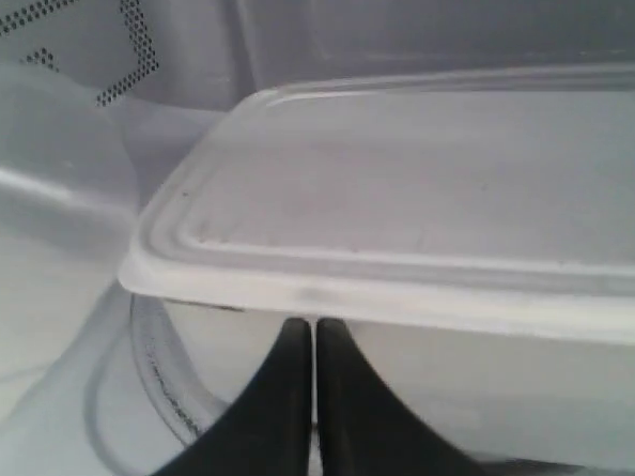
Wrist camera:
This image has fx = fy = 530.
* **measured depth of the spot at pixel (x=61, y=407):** 0.195 m
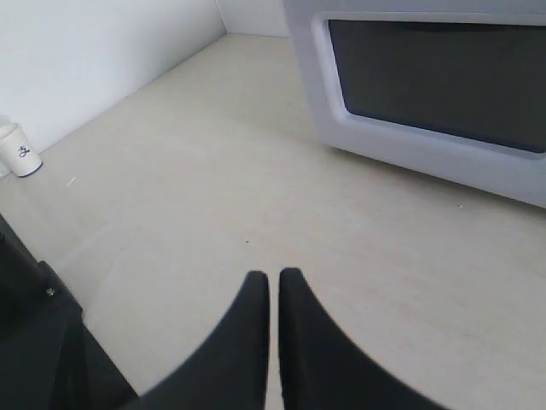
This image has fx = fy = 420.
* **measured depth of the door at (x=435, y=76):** 0.415 m
